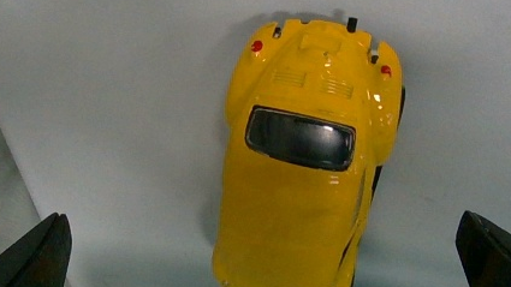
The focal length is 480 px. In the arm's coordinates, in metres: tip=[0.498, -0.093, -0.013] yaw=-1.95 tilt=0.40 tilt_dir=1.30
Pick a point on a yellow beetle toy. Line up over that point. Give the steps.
Yellow beetle toy: at (309, 169)
Going straight down, the gripper lands at: (282, 161)
Offset right in the image ≈ 0.008 m
Offset up in the image ≈ 0.000 m
Image right, in the arm's axes = (cos(yaw), sin(yaw)) = (cos(-1.95), sin(-1.95)) = (-0.370, -0.929)
Image up, in the arm's axes = (-sin(yaw), cos(yaw)) = (0.929, -0.370)
Move = offset right × image right + offset up × image up = 0.008 × (-0.370, -0.929) + 0.000 × (0.929, -0.370) = (-0.003, -0.007) m
Target = tip + move = (0.498, -0.093) + (-0.003, -0.007) = (0.495, -0.100) m
Distance to move = √((-0.003)² + (-0.007)²) = 0.008 m
Lined up already (within 0.02 m)? 0.008 < 0.02, so yes
